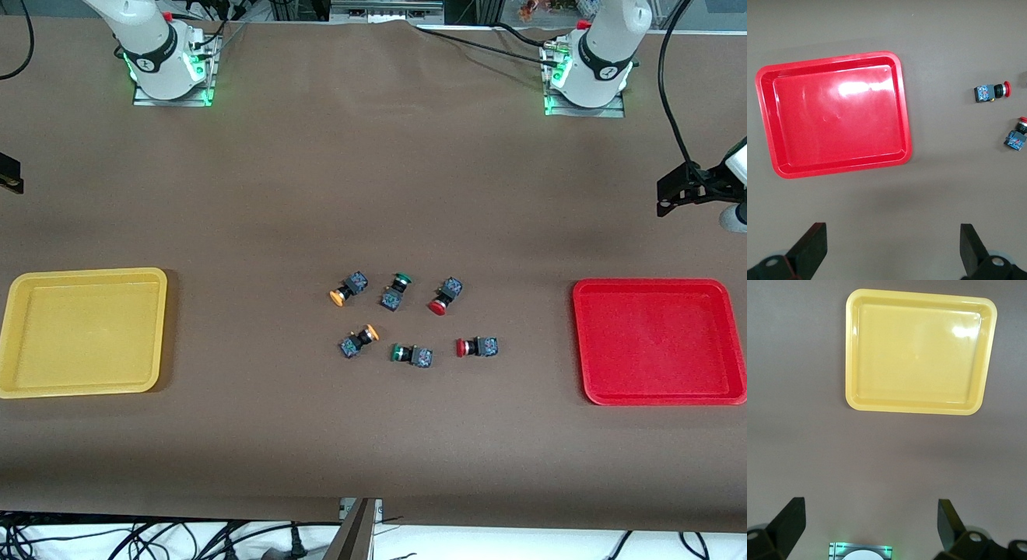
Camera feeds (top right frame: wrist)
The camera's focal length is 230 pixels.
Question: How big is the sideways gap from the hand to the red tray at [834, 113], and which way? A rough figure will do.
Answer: left 17 cm

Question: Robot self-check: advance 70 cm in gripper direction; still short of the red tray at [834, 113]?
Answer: no

